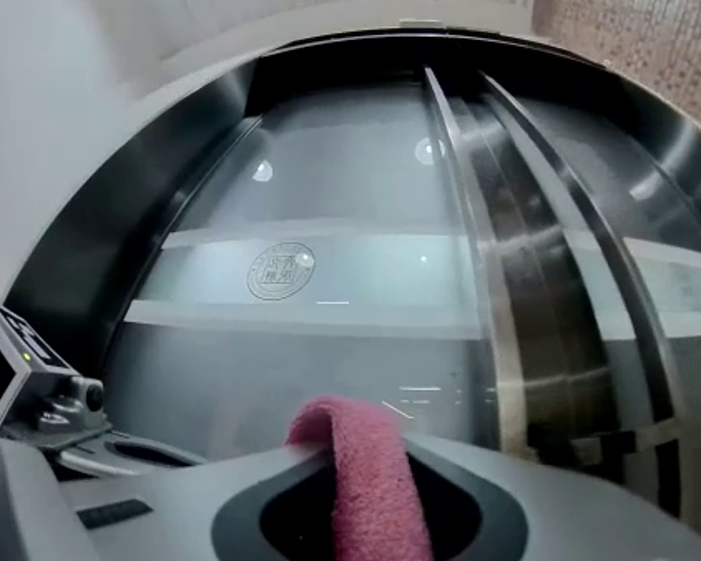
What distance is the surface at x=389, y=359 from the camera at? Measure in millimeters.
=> Depth: 315 mm.
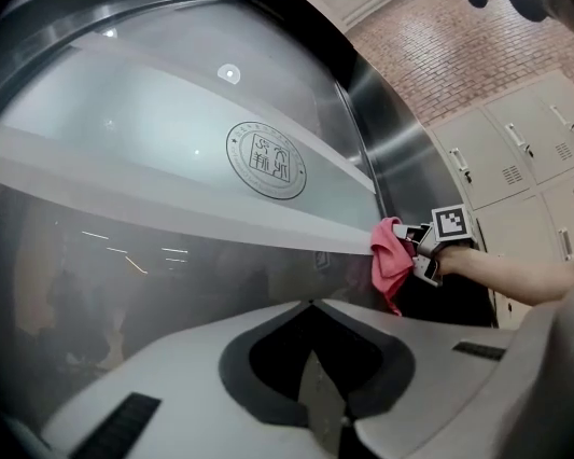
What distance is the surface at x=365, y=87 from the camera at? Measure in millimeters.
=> Depth: 586 mm.
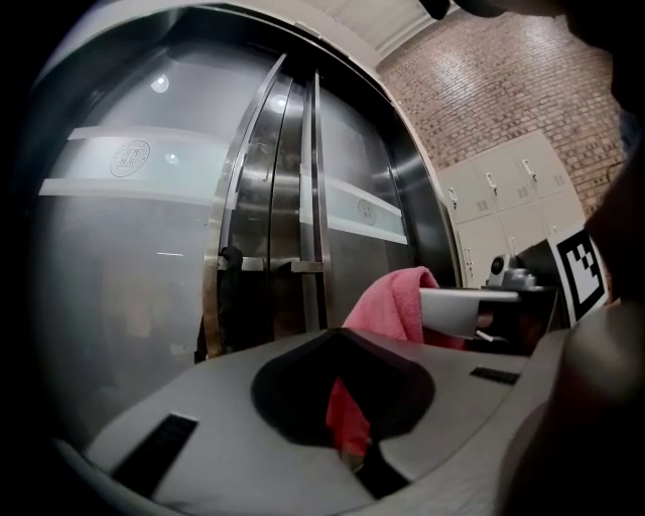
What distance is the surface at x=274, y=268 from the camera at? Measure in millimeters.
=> Depth: 373 mm.
